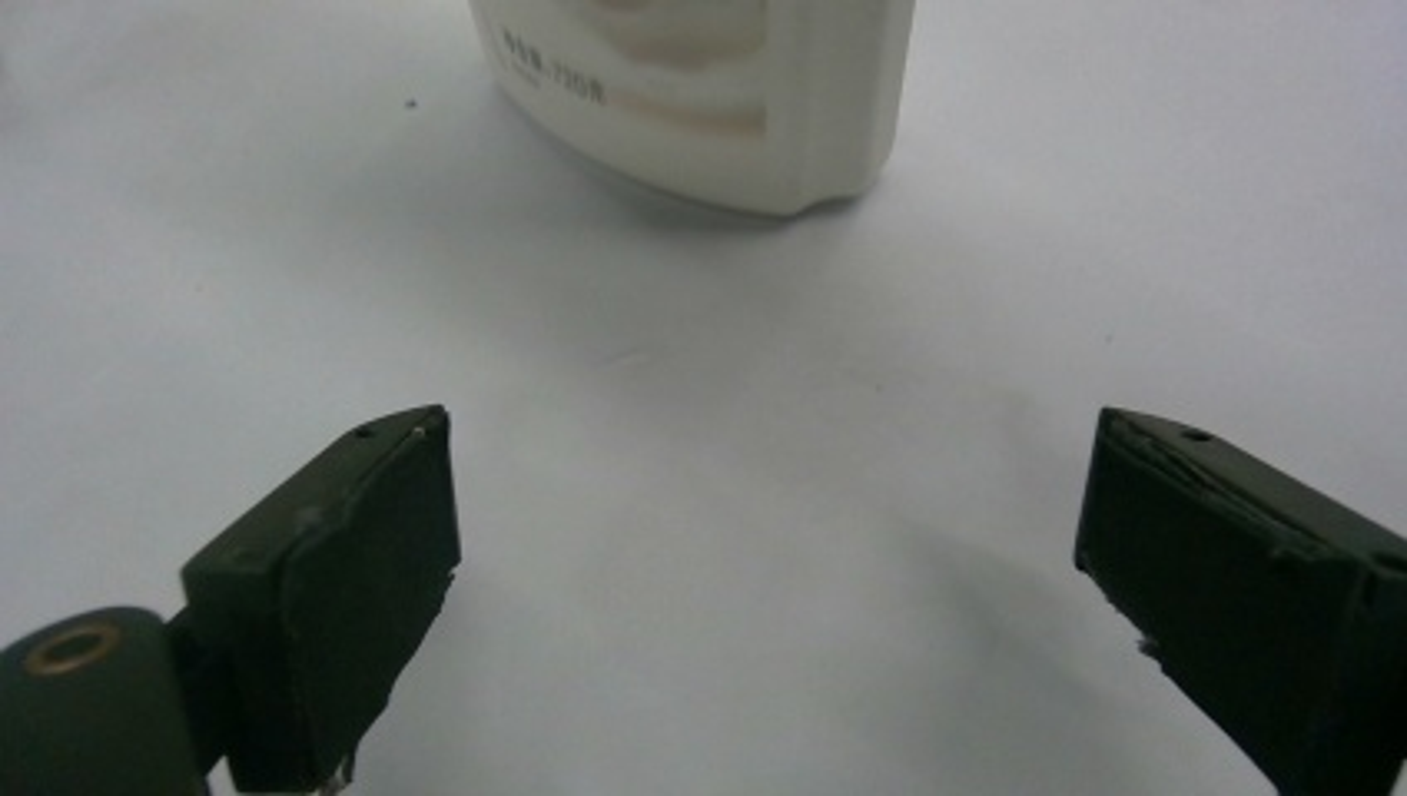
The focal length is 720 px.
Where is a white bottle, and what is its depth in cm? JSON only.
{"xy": [725, 97], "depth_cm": 12.7}
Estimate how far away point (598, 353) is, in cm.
14.0
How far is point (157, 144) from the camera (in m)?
0.170
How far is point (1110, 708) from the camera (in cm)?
10.9
